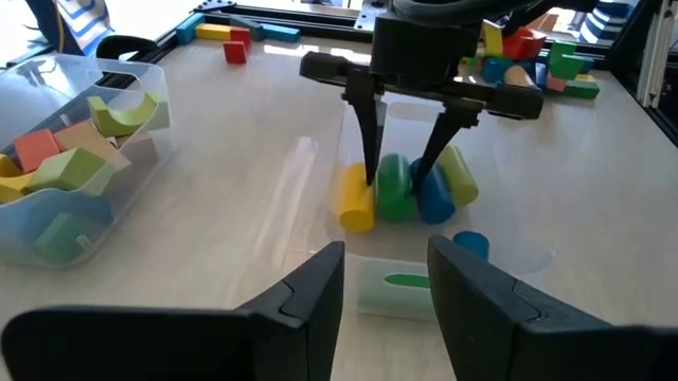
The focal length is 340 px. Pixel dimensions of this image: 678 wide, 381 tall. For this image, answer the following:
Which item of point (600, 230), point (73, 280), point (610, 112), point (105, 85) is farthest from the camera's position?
point (610, 112)

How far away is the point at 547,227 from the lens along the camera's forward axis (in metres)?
0.318

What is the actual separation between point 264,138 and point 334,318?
33.7 cm

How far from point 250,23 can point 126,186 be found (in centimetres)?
40.0

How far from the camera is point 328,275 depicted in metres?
0.076

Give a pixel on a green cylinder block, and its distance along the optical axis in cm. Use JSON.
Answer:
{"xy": [394, 196], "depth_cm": 29.1}

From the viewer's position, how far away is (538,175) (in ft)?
1.213

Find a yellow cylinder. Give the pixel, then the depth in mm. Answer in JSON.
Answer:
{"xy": [353, 203], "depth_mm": 284}

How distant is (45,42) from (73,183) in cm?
305.3

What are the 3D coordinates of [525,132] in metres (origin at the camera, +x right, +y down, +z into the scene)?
(0.230, -0.077, 0.426)

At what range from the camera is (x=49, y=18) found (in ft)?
7.099

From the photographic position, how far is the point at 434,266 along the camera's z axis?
97 mm

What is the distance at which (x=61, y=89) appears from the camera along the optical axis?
38.3 centimetres

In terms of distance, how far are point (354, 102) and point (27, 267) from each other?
0.283m

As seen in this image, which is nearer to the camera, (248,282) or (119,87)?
(248,282)

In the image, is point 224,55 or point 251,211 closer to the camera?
point 251,211

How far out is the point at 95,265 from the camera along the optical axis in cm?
26.8

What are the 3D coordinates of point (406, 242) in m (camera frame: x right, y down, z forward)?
(0.056, 0.042, 0.297)

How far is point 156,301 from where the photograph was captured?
0.250m
